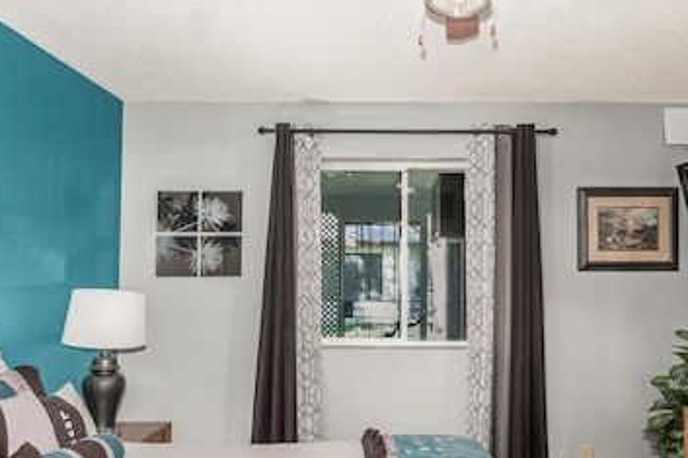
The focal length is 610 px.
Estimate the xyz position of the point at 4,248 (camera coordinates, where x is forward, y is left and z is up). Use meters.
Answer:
(3.15, 1.57, -0.11)

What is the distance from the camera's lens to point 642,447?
3640 millimetres

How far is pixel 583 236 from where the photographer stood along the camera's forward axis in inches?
150

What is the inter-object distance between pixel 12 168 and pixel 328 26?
1.66 metres

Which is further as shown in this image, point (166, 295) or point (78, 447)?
point (166, 295)

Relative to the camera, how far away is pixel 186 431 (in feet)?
13.2

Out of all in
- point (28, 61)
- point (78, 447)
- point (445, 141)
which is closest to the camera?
point (78, 447)

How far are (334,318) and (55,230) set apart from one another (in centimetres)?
167

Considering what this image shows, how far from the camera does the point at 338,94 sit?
3950mm

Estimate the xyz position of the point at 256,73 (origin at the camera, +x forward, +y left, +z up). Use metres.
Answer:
(3.63, 0.46, 0.86)

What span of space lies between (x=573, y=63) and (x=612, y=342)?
1.80 m

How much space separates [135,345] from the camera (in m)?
3.29

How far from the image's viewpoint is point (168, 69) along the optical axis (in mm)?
3657

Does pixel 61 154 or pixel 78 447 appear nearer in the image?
pixel 78 447

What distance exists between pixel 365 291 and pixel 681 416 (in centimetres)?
215

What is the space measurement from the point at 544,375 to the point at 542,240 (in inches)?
34.7

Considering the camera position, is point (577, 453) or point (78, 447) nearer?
point (78, 447)

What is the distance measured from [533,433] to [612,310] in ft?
3.19

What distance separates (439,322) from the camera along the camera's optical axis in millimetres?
4021

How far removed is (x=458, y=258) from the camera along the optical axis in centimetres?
404

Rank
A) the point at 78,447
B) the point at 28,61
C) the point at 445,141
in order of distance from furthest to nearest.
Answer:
the point at 445,141 > the point at 28,61 > the point at 78,447

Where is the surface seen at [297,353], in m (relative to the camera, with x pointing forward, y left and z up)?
(3.87, 0.28, -0.80)

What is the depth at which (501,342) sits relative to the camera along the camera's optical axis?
3748 mm
